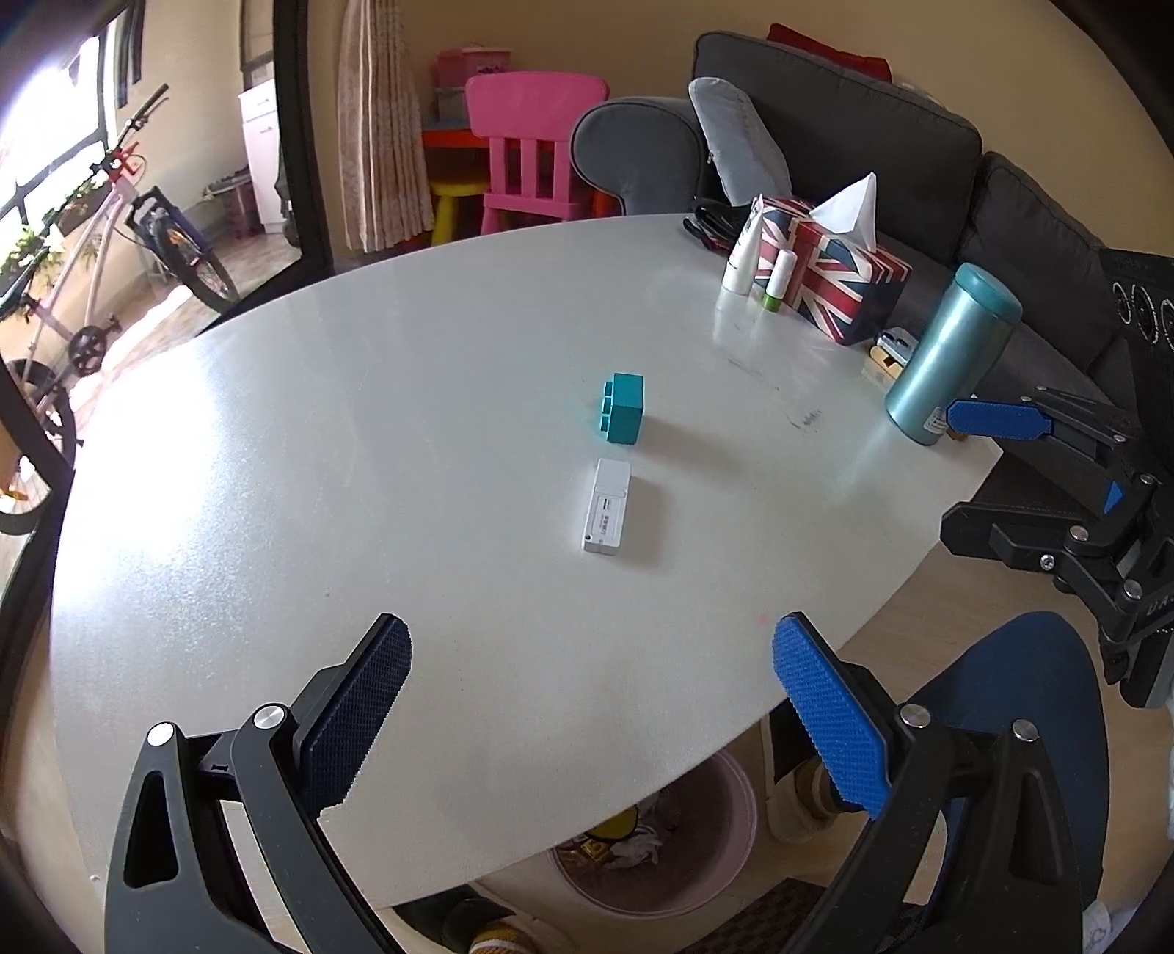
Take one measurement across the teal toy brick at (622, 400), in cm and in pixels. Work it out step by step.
Real size ~ 4.4 cm
Endpoints: (618, 443), (626, 373)
Size in the image = sqrt((626 - 618)**2 + (443 - 373)**2) = 70 px
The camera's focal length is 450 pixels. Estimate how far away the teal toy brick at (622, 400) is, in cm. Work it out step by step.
Distance = focal length * real size / size in the image = 450 * 4.4 / 70 = 28.3 cm
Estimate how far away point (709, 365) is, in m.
0.34
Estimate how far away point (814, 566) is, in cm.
24.2
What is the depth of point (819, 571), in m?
0.24
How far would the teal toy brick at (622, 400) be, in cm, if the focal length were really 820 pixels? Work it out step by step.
Distance = focal length * real size / size in the image = 820 * 4.4 / 70 = 51.5 cm
